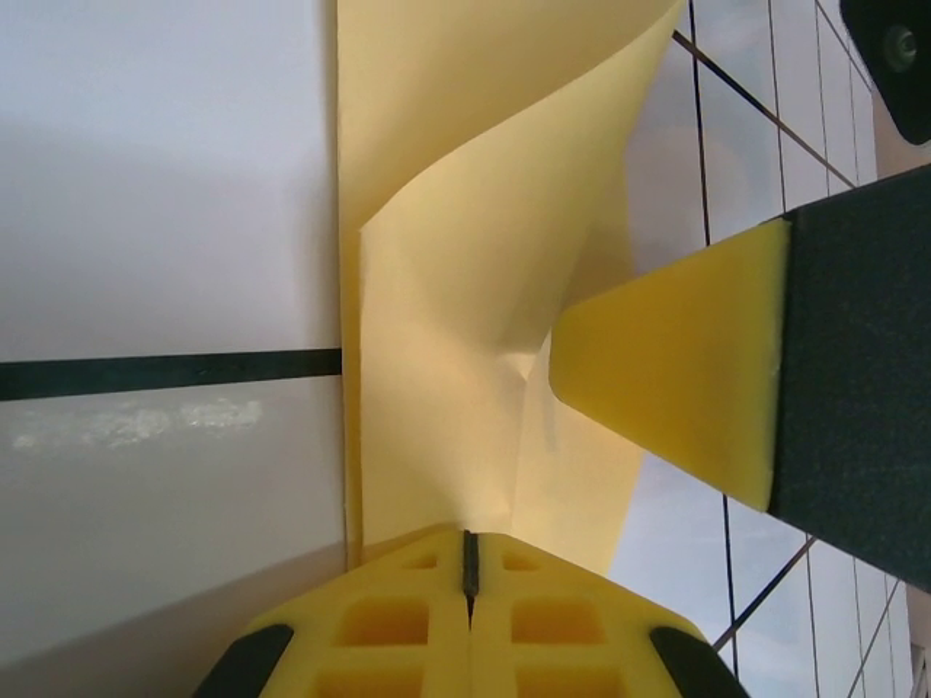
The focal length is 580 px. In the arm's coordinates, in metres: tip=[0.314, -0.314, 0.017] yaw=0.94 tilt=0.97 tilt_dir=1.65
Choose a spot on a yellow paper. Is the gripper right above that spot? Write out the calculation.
Yellow paper: at (489, 109)
Going straight down, the gripper lands at: (435, 553)
Gap right in the image ≈ 0.012 m
Gap up in the image ≈ 0.085 m
Image right, in the arm's axes = (cos(yaw), sin(yaw)) = (cos(0.94), sin(0.94)) = (0.590, 0.808)
Image up, in the arm's axes = (-sin(yaw), cos(yaw)) = (-0.808, 0.590)
Move = gap right × image right + gap up × image up = 0.012 × (0.590, 0.808) + 0.085 × (-0.808, 0.590) = (-0.062, 0.060) m
New position = tip + move = (0.314, -0.314) + (-0.062, 0.060) = (0.252, -0.254) m
Length of the move = √((-0.062)² + 0.060²) = 0.086 m
Lined up (within 0.02 m)? 0.086 ≥ 0.02, so no
